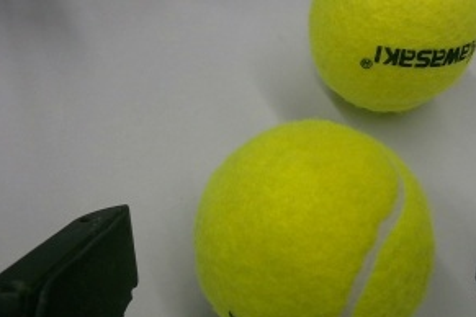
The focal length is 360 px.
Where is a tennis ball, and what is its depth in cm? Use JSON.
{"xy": [313, 231], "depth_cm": 7.4}
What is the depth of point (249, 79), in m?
0.176
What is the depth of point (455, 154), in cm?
15.4
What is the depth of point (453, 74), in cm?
13.1
